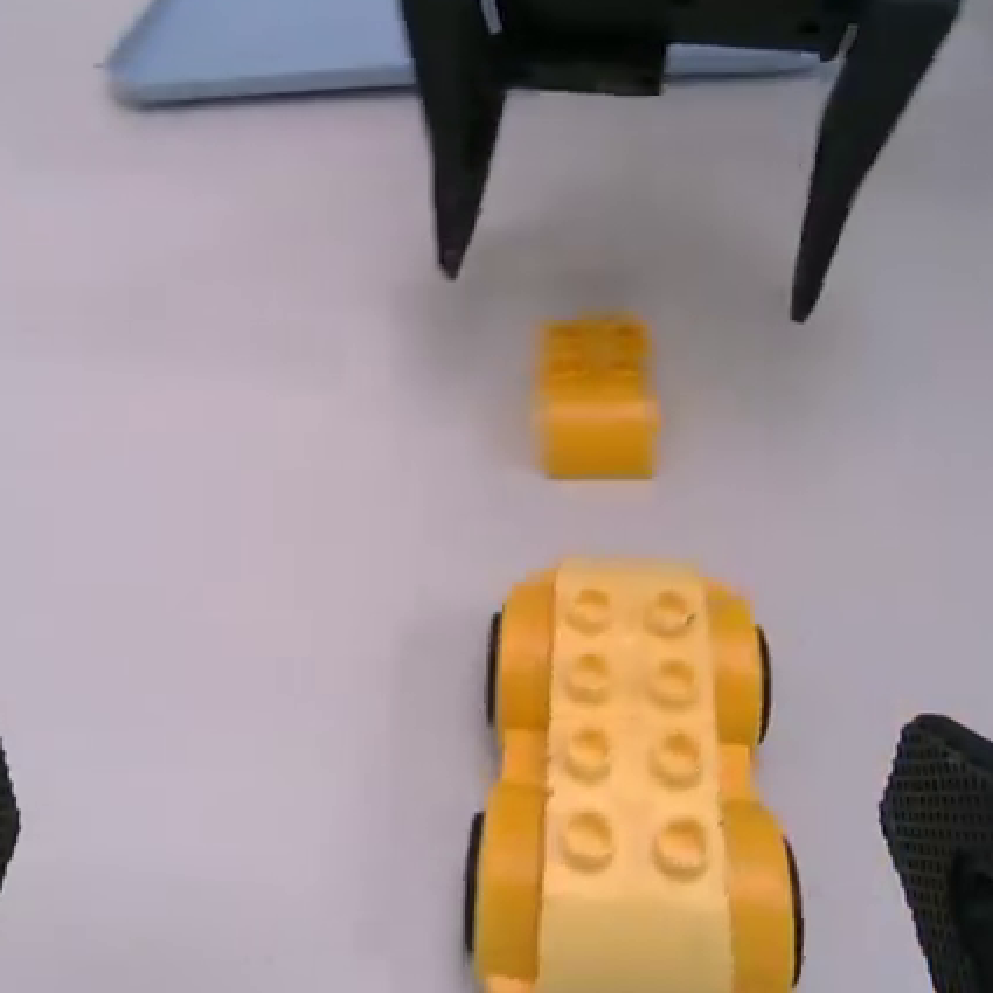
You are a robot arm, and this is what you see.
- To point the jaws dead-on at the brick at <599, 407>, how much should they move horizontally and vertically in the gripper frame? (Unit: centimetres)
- 4.2 centimetres right; 3.2 centimetres down.
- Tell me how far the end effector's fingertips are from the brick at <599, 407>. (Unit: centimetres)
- Approximately 17.2 centimetres.
